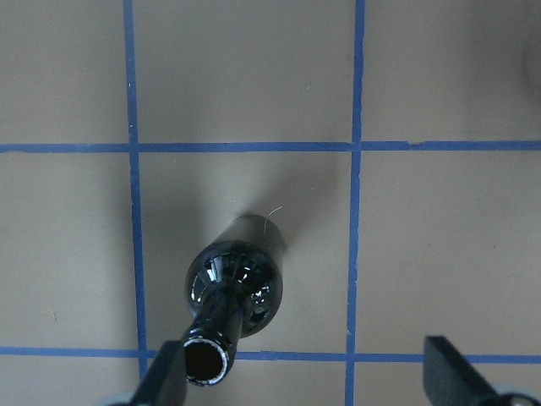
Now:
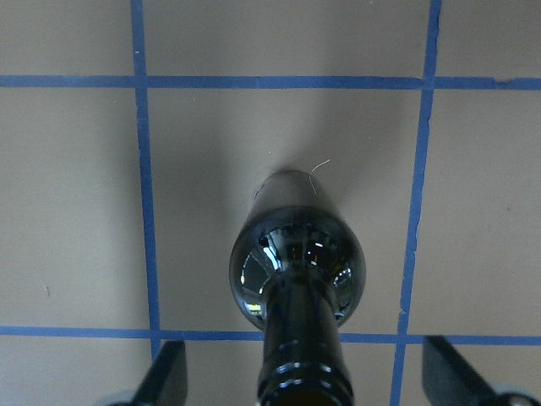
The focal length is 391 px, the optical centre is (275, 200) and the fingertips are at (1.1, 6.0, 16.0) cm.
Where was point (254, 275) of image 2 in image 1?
[200, 289]
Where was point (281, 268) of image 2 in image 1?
[216, 280]
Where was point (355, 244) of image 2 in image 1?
[275, 271]
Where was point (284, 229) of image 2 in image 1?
[223, 256]
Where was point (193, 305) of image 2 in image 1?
[174, 328]
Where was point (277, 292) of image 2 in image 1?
[209, 299]
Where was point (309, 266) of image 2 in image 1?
[236, 282]
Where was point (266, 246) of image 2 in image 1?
[209, 268]
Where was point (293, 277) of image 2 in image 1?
[222, 287]
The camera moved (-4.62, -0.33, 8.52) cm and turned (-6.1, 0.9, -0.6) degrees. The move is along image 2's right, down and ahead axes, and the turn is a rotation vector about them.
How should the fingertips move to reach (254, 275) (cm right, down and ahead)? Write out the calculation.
Match in image 1: (200, 289)
Lens distortion: small
Without the rotation = (200, 289) rotated by (6.1, -0.9, 0.6) degrees = (194, 245)
Disparity in x = 194 - 254 = -60 px
Pixels from centre = 194 - 275 = -81 px
Depth = (focal length * move right - pixels from centre * move ahead) / disparity = (391 * (-4.62) - (-81) * 8.52) / (-60) = (-1806.42 - (-690.12)) / (-60) = -1116.3 / (-60) = 18.6 cm
Right of the camera = (x - centre x) * depth / focal length = (254 - 275) * 18.6 / 391 = -1.0 cm
Down from the camera = (y - centre y) * depth / focal length = (275 - 200) * 18.6 / 391 = 3.6 cm
Offset = (right, down, depth) - fingertips = (-1.0, 3.6, 18.6) - (1.1, 6.0, 16.0) = (-2.1, -2.4, 2.6) cm
Between the fingers? no
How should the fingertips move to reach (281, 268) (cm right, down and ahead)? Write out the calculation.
Match in image 1: (216, 280)
Lens distortion: small
Without the rotation = (216, 280) rotated by (6.1, -0.9, 0.6) degrees = (210, 237)
Disparity in x = 210 - 281 = -71 px
Pixels from centre = 210 - 275 = -65 px
Depth = (focal length * move right - pixels from centre * move ahead) / disparity = (391 * (-4.62) - (-65) * 8.52) / (-71) = (-1806.42 - (-553.8)) / (-71) = -1252.62 / (-71) = 17.6 cm
Right of the camera = (x - centre x) * depth / focal length = (281 - 275) * 17.6 / 391 = 0.3 cm
Down from the camera = (y - centre y) * depth / focal length = (268 - 200) * 17.6 / 391 = 3.1 cm
Offset = (right, down, depth) - fingertips = (0.3, 3.1, 17.6) - (1.1, 6.0, 16.0) = (-0.8, -2.9, 1.6) cm
Between the fingers? no
